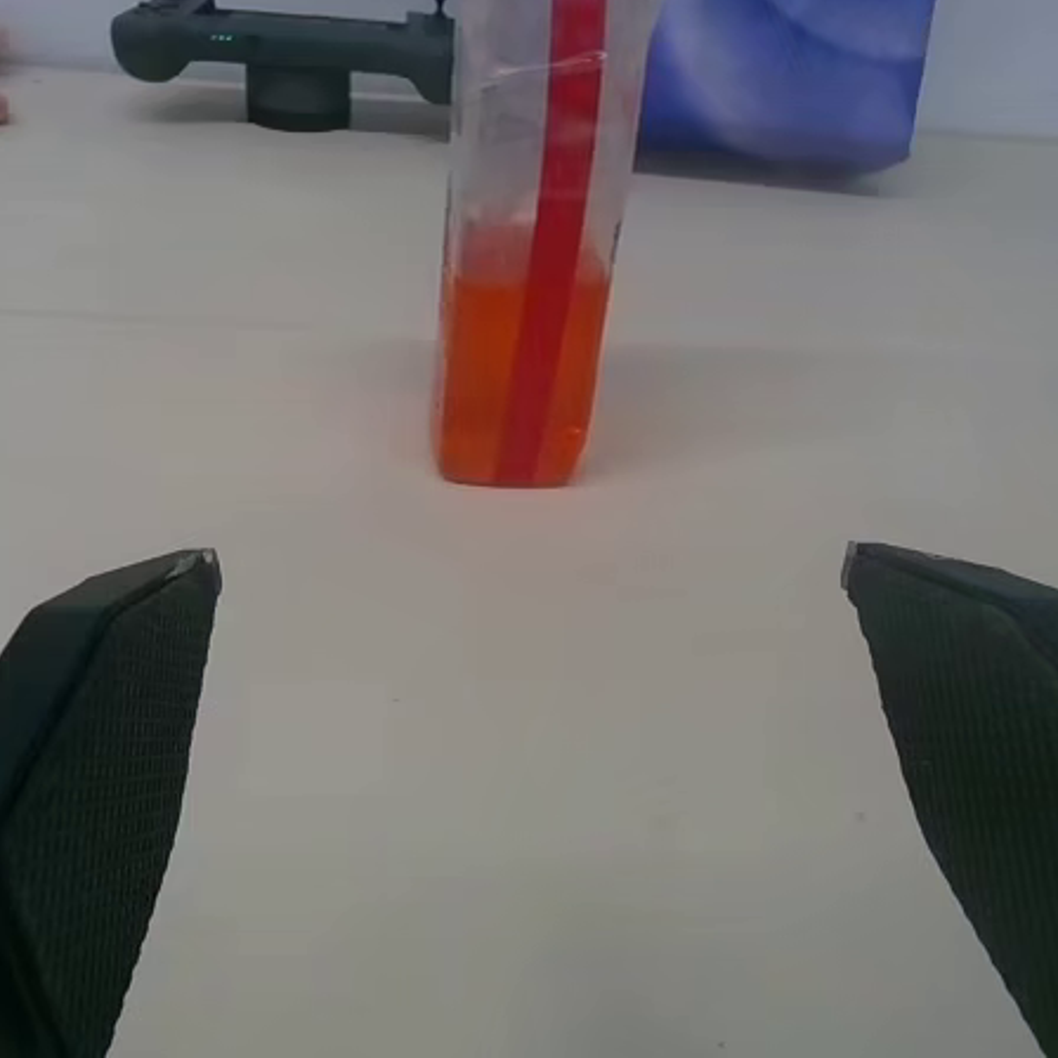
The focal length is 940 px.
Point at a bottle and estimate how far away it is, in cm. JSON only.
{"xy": [560, 1], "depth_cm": 20.2}
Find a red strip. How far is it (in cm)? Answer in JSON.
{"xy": [544, 301], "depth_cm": 23.5}
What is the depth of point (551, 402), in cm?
25.0
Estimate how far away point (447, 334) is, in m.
0.25
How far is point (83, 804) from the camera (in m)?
0.07
